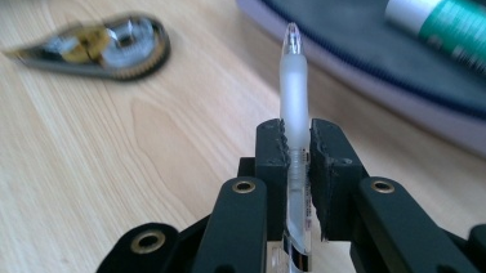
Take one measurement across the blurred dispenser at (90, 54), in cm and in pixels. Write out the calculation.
True span ≈ 9.4 cm
Edges: (30, 66), (169, 39)
Span in the image = √((169 - 30)² + (66 - 39)²) = 142 px
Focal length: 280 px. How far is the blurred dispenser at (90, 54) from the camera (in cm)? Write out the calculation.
Depth = focal length · true span / span in the image = 280 · 9.4 / 142 = 18.5 cm
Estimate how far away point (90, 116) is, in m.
0.161
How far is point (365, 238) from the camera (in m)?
0.069
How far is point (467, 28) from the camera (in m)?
0.144
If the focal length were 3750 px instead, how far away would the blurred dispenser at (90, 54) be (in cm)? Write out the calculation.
Depth = focal length · true span / span in the image = 3750 · 9.4 / 142 = 248.2 cm
